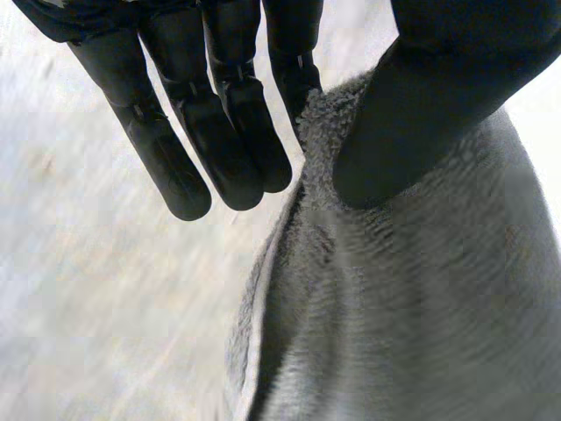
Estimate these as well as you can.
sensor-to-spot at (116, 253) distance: 492 millimetres
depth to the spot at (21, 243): 455 millimetres
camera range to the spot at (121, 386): 475 millimetres
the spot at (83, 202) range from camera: 486 millimetres
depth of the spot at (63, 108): 491 millimetres
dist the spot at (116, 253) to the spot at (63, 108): 222 millimetres
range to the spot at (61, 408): 450 millimetres
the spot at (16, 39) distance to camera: 481 millimetres
